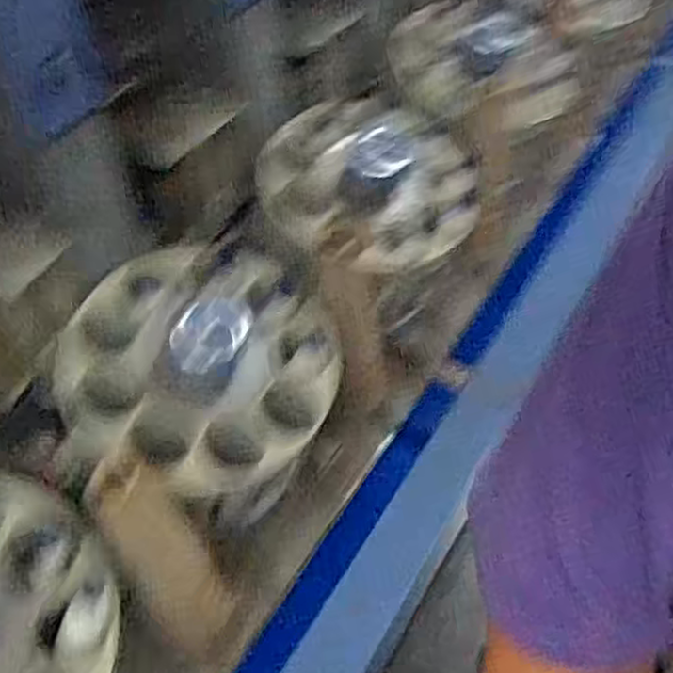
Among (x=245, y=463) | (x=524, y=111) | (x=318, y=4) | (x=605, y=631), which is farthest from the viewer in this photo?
(x=318, y=4)

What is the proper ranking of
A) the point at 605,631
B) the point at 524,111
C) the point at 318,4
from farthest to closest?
the point at 318,4
the point at 524,111
the point at 605,631

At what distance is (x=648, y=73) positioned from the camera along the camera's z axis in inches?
76.32

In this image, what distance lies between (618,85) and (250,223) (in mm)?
1217

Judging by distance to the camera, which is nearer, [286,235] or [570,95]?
[286,235]

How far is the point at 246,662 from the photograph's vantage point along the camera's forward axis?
1086 millimetres

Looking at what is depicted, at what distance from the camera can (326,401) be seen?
708 mm

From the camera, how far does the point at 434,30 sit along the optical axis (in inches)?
39.66

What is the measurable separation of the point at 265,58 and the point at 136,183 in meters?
0.27

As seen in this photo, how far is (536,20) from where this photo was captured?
1059mm

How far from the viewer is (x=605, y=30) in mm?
1138

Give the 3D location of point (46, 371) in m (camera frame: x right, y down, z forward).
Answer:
(-0.331, 0.040, 0.864)

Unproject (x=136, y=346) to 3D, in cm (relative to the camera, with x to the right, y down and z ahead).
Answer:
(-18.5, 1.0, 69.6)

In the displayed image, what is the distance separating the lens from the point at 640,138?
6.098ft

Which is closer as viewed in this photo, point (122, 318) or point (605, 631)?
point (605, 631)

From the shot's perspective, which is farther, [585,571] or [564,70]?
[564,70]

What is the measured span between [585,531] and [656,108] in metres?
1.97

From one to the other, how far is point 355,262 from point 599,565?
541 mm

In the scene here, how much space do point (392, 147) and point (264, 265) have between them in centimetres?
21.7

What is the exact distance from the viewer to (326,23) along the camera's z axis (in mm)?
1101

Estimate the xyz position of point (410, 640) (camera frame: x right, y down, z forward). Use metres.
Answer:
(0.110, 0.451, 1.105)

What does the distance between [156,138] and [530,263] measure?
0.97m

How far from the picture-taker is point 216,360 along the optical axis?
0.66 metres
